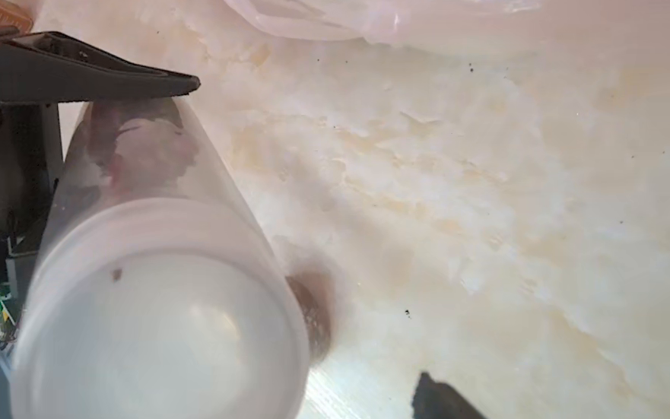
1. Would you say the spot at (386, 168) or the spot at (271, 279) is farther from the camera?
spot at (386, 168)
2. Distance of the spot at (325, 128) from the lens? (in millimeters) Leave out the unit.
407
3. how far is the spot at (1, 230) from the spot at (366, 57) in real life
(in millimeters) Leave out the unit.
299
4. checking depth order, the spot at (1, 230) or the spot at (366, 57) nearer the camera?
spot at (1, 230)
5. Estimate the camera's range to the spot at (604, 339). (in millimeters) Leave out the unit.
359
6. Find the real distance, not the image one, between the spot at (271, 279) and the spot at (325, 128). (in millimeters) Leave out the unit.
322
